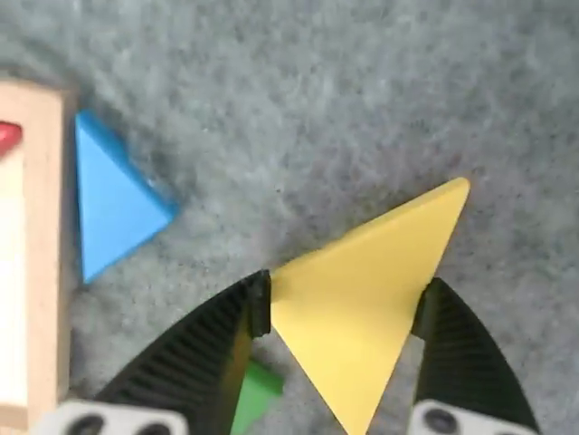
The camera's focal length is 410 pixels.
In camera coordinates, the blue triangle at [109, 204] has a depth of 11cm.
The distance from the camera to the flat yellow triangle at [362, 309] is 12cm.
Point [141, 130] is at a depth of 11cm.
